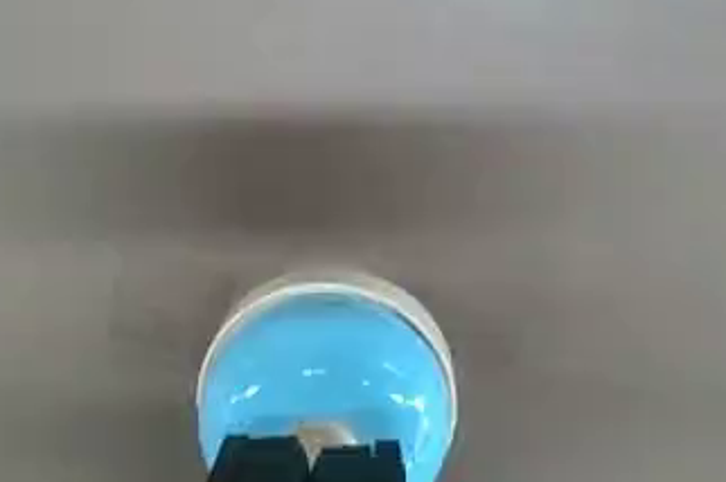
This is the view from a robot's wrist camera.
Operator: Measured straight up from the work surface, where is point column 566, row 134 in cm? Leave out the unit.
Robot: 0.0
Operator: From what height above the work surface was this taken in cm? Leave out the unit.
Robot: 20.6
